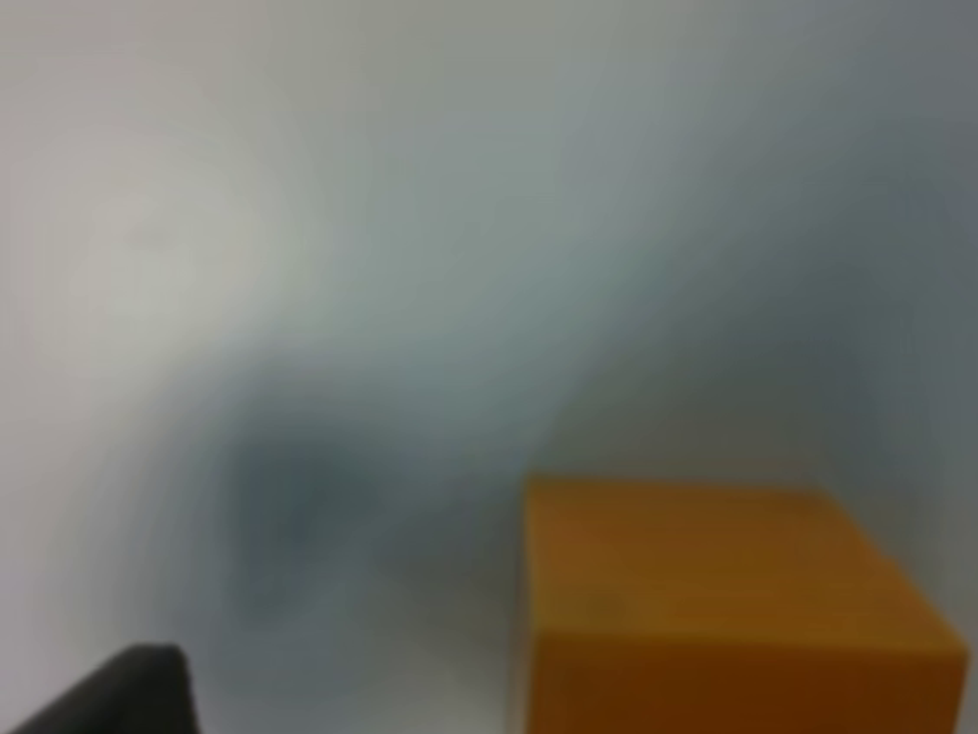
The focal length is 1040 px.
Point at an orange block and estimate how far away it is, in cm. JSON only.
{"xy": [729, 660], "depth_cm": 9.2}
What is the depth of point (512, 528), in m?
0.13
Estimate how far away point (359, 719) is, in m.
0.14
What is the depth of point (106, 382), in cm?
12.2
